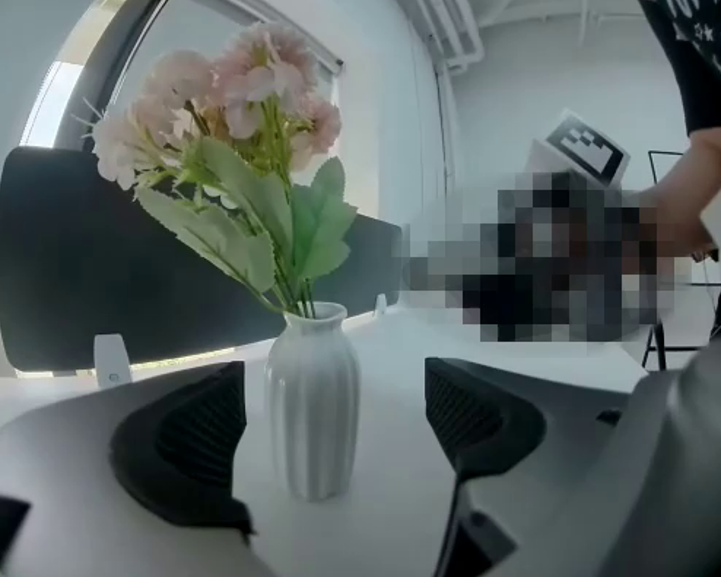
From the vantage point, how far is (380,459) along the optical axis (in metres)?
0.156

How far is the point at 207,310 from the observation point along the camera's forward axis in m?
0.242

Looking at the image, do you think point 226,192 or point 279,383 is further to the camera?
point 279,383

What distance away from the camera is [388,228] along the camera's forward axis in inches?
22.96

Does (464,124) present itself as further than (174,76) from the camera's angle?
Yes

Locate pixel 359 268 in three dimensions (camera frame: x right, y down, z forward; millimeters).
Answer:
(-1, -46, 494)

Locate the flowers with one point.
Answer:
(231,124)

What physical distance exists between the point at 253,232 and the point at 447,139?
187.6 centimetres

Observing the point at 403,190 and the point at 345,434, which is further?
the point at 403,190

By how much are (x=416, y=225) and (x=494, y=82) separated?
1.804 metres

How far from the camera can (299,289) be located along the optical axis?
11.3 cm

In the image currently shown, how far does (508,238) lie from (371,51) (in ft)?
3.296

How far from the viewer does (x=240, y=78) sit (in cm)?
6.1

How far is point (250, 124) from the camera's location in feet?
0.271

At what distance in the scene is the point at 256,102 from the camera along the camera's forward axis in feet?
0.235

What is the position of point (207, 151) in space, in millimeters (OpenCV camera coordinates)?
(-57, -50, 61)

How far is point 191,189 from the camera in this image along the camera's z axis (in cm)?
19.8

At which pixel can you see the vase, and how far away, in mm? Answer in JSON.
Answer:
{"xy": [311, 399], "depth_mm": 110}

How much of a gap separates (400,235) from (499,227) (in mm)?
548
